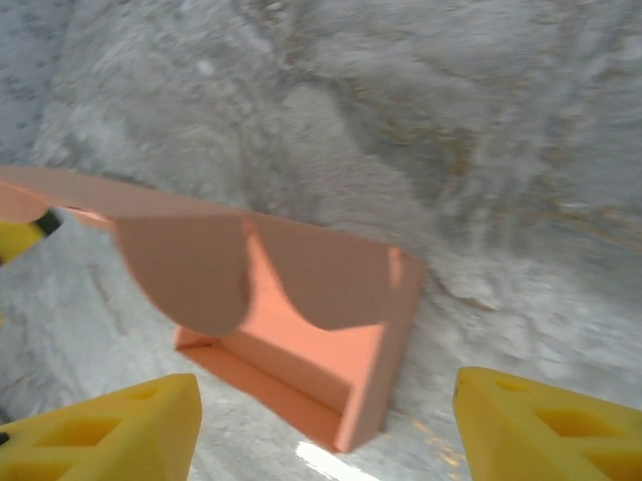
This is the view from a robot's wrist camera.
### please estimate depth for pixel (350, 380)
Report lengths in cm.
The camera is 23.5 centimeters from pixel (350, 380).

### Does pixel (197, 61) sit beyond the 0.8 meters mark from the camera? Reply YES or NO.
NO

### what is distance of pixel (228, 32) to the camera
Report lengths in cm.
Approximately 38.8 centimeters.

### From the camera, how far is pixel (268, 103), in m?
Pixel (268, 103) sits about 0.332 meters away.

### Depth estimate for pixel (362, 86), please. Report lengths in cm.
Somewhere near 27.8 centimeters.

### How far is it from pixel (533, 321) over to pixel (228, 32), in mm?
373 millimeters or so.

